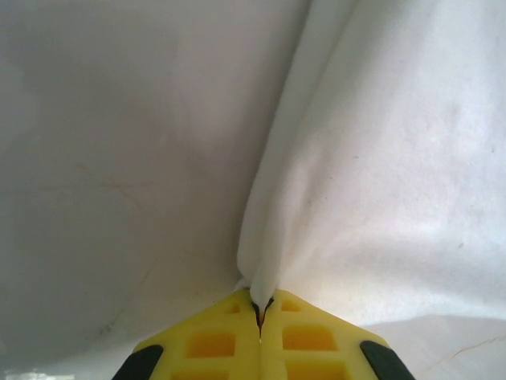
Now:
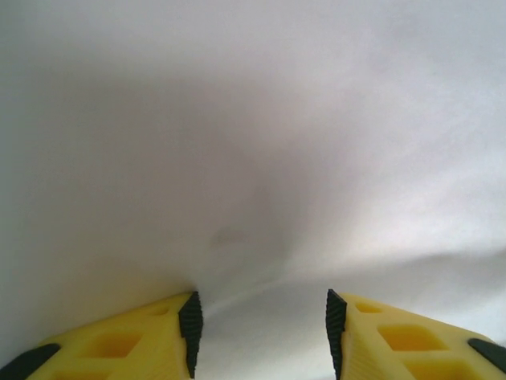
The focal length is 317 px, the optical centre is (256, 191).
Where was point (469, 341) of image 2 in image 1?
on the gripper
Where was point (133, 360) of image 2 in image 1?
on the gripper
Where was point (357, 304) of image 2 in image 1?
on the gripper
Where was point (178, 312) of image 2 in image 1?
on the gripper
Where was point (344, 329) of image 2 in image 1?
on the gripper
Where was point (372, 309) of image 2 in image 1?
on the gripper
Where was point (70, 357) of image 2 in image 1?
on the gripper
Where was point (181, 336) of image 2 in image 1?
on the gripper
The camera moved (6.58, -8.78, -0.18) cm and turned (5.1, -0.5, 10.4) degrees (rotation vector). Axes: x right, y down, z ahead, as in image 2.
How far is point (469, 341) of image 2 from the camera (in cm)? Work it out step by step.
In image 1: it moves with the camera, so can't triangulate
Depth ≈ 6.2 cm
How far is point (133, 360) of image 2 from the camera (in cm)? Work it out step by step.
In image 1: it moves with the camera, so can't triangulate
Depth ≈ 5.8 cm
